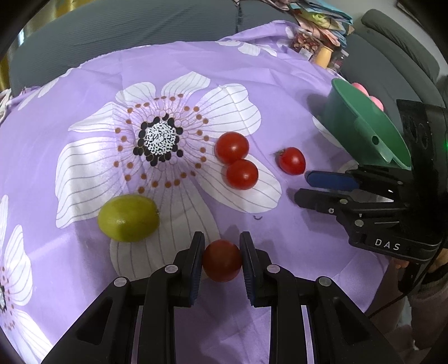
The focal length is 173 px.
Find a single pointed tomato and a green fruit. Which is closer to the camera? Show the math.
Single pointed tomato: pixel (291, 160), depth ≈ 16.3 cm
Green fruit: pixel (129, 217), depth ≈ 9.9 cm
Depths: 9.9 < 16.3
Closer to the camera: green fruit
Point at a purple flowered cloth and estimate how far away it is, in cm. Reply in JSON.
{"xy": [173, 61], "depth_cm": 23.9}
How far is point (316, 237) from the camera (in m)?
0.145
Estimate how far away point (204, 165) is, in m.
0.164
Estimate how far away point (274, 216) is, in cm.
15.3
